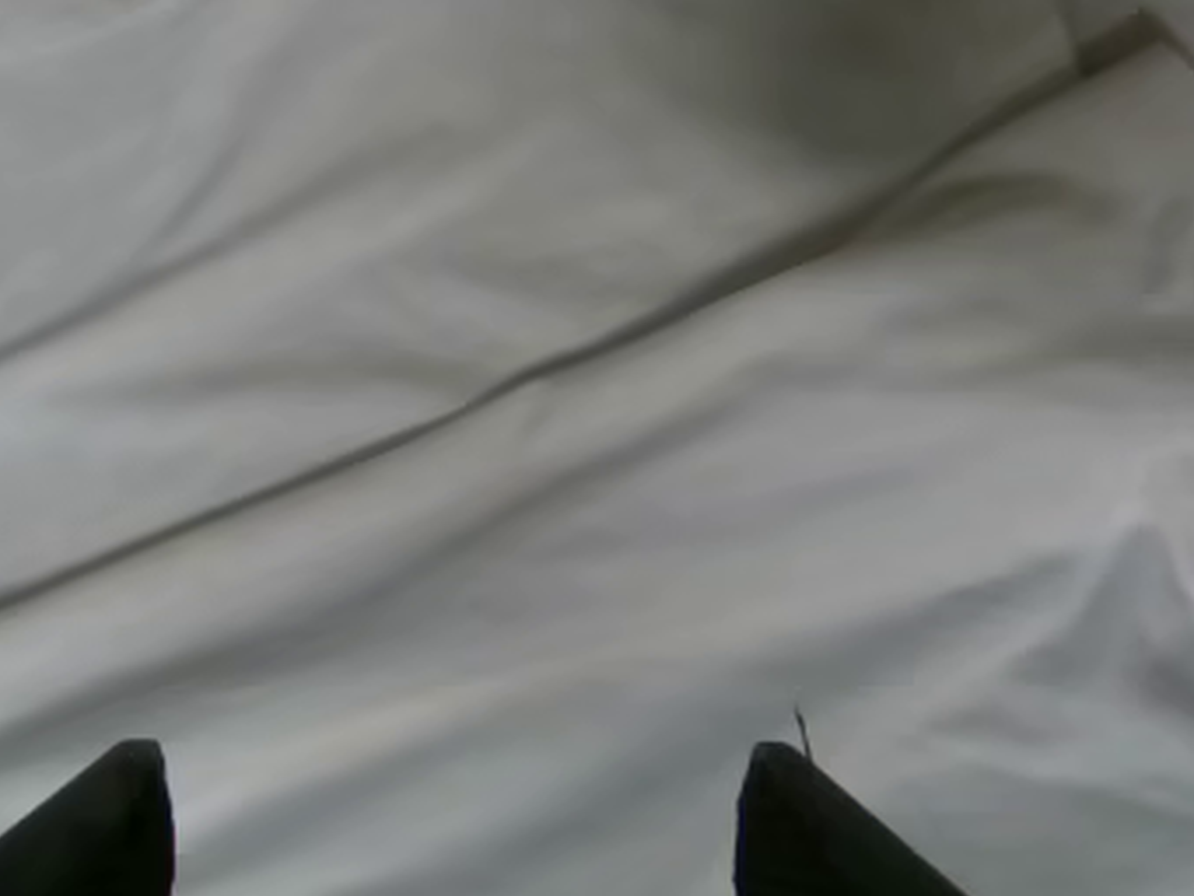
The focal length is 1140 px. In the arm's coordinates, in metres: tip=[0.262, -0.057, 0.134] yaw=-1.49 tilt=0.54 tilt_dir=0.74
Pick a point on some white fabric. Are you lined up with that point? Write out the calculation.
White fabric: at (421, 327)
Where the gripper would land: (703, 581)
Gap right in the picture ≈ -0.062 m
Gap up in the picture ≈ 0.053 m
Picture right, in the arm's axes = (cos(yaw), sin(yaw)) = (cos(-1.49), sin(-1.49)) = (0.081, -0.997)
Picture up, in the arm's axes = (-sin(yaw), cos(yaw)) = (0.997, 0.081)
Move = gap right · picture right + gap up · picture up = -0.062 · (0.081, -0.997) + 0.053 · (0.997, 0.081) = (0.048, 0.066) m
Target = tip + move = (0.262, -0.057) + (0.048, 0.066) = (0.310, 0.009) m
Distance to move = √(0.048² + 0.066²) = 0.082 m
Lined up (within 0.02 m)? 0.082 ≥ 0.02, so no
